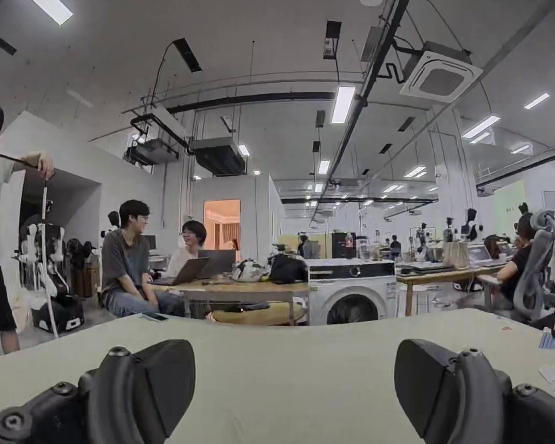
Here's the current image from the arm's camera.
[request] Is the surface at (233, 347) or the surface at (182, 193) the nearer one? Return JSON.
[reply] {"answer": "surface at (233, 347)"}
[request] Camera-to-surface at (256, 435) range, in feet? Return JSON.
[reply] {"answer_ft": 1.1}
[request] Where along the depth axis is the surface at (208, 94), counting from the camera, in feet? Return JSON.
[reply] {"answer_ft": 17.8}
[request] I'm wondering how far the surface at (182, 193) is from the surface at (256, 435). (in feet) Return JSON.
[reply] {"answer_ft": 21.1}
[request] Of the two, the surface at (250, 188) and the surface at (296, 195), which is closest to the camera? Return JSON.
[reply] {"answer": "surface at (250, 188)"}
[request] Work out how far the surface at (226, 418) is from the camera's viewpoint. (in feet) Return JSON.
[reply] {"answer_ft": 1.2}
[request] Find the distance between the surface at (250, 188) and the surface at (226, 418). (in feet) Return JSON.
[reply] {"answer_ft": 20.9}
